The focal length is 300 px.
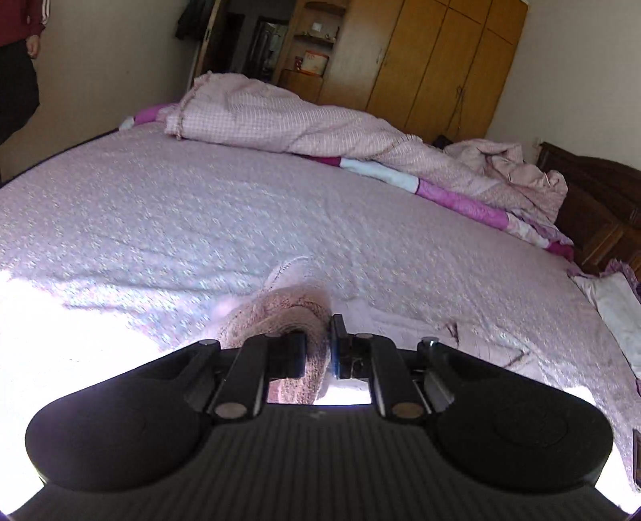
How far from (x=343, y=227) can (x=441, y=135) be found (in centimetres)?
228.3

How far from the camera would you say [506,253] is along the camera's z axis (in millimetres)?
837

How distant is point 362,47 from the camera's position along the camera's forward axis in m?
2.055

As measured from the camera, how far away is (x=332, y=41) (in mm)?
2146

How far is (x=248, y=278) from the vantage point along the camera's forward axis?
0.391 metres

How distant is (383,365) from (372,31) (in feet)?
8.778

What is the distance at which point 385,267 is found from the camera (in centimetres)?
53.2

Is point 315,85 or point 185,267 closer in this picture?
point 185,267

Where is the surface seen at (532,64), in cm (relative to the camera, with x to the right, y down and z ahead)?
(182.4, -162.0, 171.8)

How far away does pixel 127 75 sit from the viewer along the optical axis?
59.63 inches

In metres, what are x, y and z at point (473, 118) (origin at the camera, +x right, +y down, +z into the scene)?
(1.394, -1.222, 2.305)

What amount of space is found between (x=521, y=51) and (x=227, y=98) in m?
2.744

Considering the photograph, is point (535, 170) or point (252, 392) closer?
point (252, 392)

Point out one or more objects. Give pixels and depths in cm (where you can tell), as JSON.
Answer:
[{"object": "person", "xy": [15, 59]}, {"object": "quilt", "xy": [304, 121], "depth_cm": 89.2}, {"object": "cardigan", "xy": [287, 309]}, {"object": "wardrobe", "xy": [433, 59], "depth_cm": 206.2}]

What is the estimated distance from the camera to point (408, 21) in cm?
188.8

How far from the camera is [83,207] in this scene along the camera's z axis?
1.292 feet

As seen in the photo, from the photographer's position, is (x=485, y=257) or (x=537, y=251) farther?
(x=537, y=251)

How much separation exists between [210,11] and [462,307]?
2715 millimetres
